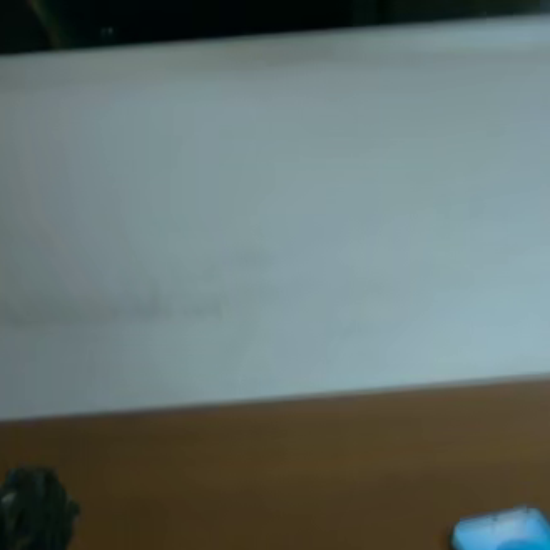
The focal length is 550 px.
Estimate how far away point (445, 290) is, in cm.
59.9
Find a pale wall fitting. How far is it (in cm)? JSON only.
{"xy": [209, 223], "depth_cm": 56.0}
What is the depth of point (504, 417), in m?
0.57
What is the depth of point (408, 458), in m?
0.51
